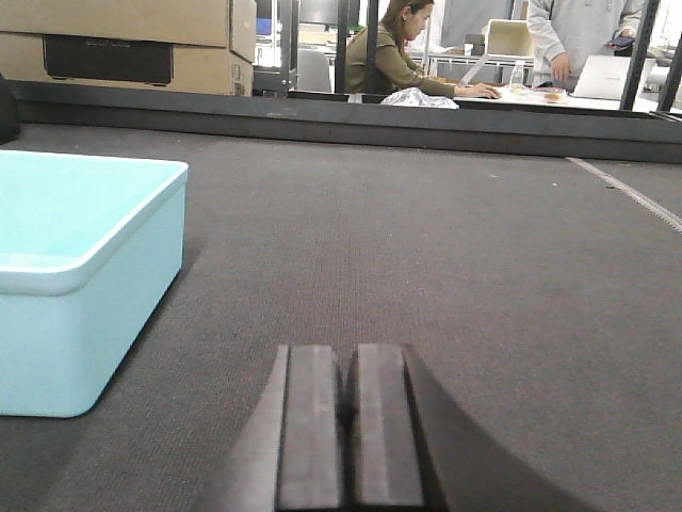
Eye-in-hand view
[INFO] the bin seen at x=76, y=278 distance to camera: 27.6 cm
[INFO] the point at x=58, y=94 depth from viewpoint: 103.2 cm
[INFO] the point at x=308, y=174 camera range: 83.7 cm
[INFO] depth of the point at x=315, y=246: 57.3 cm
[INFO] Distance (the bin seen at x=76, y=278, the point at x=131, y=238): 7.6 cm
